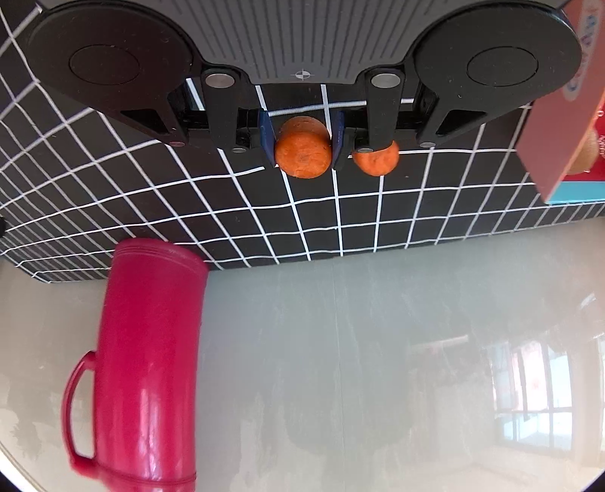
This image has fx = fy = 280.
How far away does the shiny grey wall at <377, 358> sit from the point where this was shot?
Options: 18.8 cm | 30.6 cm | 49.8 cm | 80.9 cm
30.6 cm
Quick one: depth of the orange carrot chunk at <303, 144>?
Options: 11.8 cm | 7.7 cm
11.8 cm
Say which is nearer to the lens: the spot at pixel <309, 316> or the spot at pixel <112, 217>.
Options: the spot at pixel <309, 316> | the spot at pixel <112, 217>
the spot at pixel <112, 217>
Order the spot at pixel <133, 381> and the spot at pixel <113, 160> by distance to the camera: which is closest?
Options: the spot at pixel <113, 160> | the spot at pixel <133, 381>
the spot at pixel <113, 160>
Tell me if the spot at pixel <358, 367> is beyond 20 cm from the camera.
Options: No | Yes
Yes
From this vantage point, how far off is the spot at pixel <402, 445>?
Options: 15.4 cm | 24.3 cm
24.3 cm
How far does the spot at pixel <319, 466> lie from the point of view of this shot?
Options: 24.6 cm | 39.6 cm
24.6 cm
